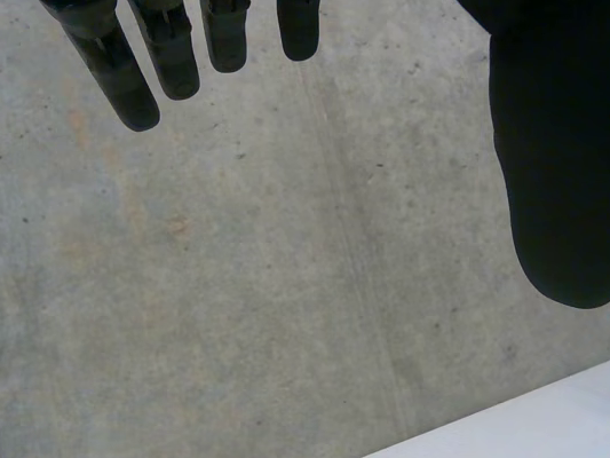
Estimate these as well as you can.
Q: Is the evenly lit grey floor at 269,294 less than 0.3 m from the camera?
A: No
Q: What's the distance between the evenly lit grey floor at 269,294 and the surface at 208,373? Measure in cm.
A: 14.2 cm or so.
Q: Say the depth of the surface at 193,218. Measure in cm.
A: Approximately 66.3 cm.
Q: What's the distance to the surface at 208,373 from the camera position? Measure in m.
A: The surface at 208,373 sits about 0.652 m away.
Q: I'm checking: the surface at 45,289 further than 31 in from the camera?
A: No
